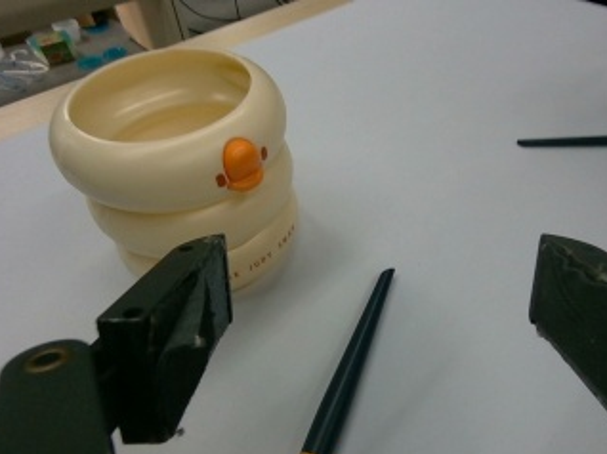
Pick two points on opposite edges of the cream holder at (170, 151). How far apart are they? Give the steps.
True size ≈ 9.4 cm
Edge pixels: (74, 184), (290, 157)
Apparent size = √((290 − 74)² + (184 − 157)²) = 218 px
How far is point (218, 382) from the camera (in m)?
0.19
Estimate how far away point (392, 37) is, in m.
0.44
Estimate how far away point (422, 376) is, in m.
0.20
